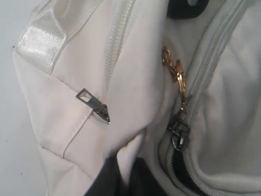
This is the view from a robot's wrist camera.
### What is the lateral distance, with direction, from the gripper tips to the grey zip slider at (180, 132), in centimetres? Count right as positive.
+3.2

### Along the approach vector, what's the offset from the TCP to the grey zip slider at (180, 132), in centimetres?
3.0

